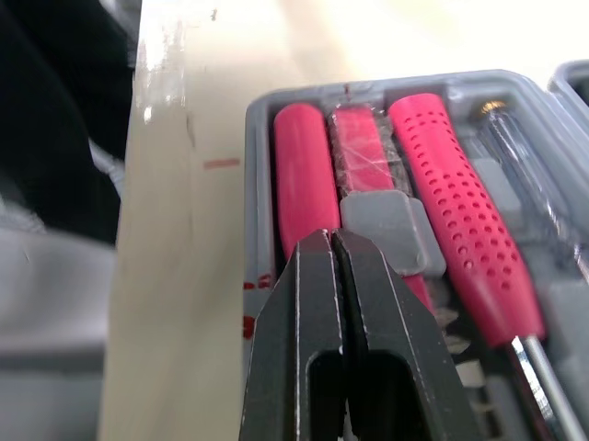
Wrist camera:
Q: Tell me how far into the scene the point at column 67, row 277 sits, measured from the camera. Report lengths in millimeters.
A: 239 millimeters
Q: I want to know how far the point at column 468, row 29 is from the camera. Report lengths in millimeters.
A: 194 millimeters
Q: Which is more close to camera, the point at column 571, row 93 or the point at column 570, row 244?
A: the point at column 570, row 244
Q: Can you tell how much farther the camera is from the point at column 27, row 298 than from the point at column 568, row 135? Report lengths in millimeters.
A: 103 millimeters
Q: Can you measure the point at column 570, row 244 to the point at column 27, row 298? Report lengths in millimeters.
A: 274 millimeters
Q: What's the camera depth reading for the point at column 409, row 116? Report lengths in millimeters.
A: 128 millimeters
